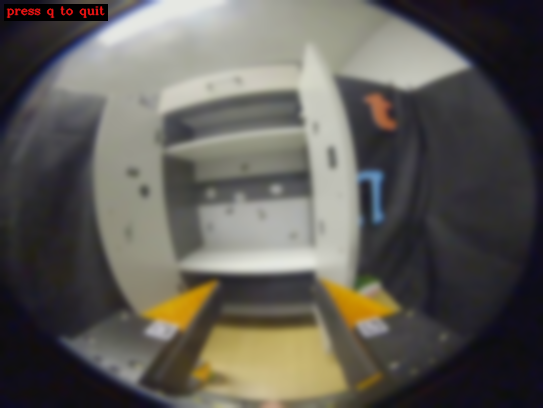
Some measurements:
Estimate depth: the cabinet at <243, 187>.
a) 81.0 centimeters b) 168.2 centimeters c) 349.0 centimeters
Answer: a)
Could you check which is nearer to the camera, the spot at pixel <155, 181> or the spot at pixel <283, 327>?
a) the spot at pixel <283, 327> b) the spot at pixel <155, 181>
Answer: b)
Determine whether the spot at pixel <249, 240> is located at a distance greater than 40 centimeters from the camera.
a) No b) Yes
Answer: b)
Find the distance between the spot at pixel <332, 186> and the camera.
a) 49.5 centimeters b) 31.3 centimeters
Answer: b)
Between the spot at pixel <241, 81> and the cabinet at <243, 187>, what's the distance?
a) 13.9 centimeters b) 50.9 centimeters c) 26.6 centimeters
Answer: b)
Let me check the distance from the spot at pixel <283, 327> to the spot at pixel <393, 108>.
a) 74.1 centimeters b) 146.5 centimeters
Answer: b)
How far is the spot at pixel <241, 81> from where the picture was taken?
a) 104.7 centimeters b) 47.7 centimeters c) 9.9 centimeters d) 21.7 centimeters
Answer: b)
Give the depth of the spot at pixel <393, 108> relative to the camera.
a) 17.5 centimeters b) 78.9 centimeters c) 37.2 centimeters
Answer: b)
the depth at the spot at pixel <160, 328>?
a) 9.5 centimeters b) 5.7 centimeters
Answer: b)
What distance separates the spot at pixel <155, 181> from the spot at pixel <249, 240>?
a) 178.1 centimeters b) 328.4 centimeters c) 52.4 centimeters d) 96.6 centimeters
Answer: c)
